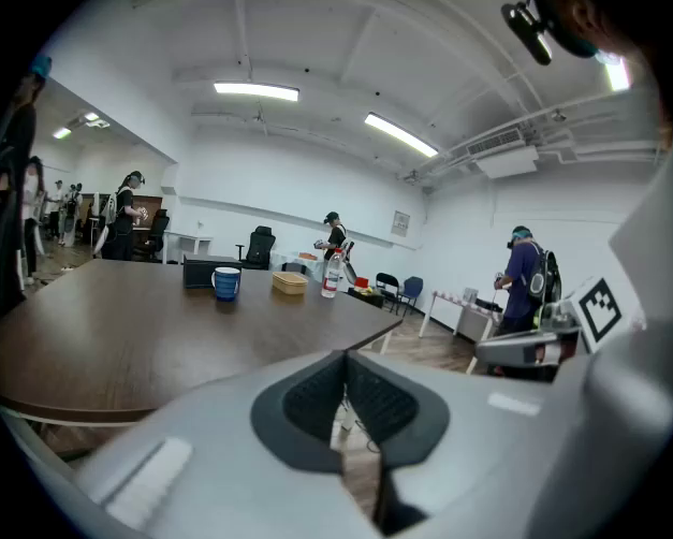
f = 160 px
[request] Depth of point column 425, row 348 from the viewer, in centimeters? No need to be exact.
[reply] Roughly 203 cm from the viewpoint.
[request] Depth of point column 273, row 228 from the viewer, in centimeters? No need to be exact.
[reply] Roughly 341 cm from the viewpoint.
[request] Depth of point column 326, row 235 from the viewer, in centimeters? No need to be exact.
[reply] Roughly 373 cm from the viewpoint.
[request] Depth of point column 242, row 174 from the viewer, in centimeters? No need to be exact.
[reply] Roughly 298 cm from the viewpoint.
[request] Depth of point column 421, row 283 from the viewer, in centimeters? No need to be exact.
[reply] Roughly 354 cm from the viewpoint.
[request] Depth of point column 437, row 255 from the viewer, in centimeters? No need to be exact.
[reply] Roughly 365 cm from the viewpoint.
